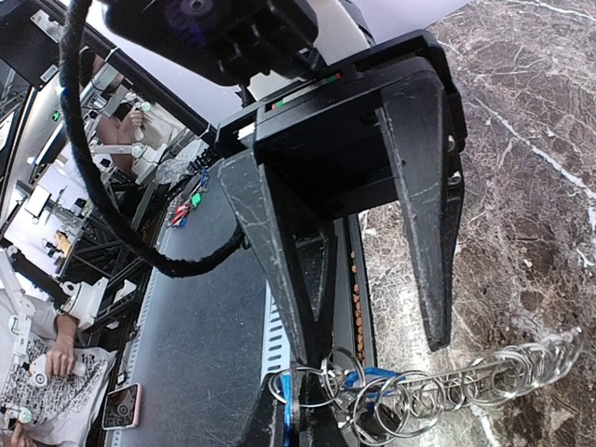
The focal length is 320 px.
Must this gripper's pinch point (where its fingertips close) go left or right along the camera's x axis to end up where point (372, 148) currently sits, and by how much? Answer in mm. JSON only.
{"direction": "right", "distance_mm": 32}

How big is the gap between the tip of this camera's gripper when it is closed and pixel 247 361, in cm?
25.4

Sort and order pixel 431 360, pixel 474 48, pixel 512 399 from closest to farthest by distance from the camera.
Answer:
1. pixel 512 399
2. pixel 431 360
3. pixel 474 48

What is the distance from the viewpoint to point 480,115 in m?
0.288

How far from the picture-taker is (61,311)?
74.1 centimetres

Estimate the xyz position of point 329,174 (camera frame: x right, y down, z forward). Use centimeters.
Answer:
(1.7, -2.1, 13.1)

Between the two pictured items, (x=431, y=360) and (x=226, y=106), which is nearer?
(x=431, y=360)

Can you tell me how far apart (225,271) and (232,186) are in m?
0.354

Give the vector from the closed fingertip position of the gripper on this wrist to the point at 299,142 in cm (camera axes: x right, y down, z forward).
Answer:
(0.3, -8.1, 1.9)

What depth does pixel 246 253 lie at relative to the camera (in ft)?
1.446

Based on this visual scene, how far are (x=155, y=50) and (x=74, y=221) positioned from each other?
11.457 ft

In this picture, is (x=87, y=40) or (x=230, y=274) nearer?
(x=230, y=274)

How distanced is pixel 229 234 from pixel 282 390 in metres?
0.440

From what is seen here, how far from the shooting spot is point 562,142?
20.4 centimetres

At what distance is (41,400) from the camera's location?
0.575 meters

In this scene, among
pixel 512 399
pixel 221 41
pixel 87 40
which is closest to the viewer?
pixel 221 41

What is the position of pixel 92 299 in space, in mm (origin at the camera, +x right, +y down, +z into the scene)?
(-562, 215, 779)

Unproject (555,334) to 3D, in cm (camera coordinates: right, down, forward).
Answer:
(17.4, 7.2, 14.9)

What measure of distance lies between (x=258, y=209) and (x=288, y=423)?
0.223ft

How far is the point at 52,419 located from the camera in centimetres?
56.2

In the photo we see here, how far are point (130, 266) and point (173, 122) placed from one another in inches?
29.43

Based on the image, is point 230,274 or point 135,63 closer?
point 230,274

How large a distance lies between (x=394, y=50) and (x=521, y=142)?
0.227 meters

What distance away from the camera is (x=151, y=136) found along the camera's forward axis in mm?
1189

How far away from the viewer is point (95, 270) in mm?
2836

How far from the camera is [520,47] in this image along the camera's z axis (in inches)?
11.25

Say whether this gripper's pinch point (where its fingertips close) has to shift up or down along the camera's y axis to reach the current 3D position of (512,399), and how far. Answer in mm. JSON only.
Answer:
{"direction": "down", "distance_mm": 60}
